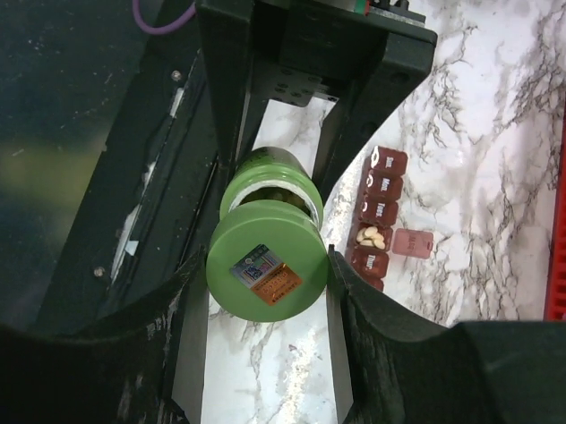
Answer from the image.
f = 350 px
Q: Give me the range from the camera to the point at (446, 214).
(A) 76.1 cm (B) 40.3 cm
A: (B)
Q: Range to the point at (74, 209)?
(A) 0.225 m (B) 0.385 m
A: (B)
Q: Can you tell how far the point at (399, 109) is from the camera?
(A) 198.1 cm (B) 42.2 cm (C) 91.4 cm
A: (B)
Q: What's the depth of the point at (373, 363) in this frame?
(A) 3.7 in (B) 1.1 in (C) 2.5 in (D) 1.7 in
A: (C)
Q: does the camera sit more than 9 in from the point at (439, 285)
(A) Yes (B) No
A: (A)
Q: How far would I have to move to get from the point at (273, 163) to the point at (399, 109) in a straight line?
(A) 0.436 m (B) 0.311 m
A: (B)
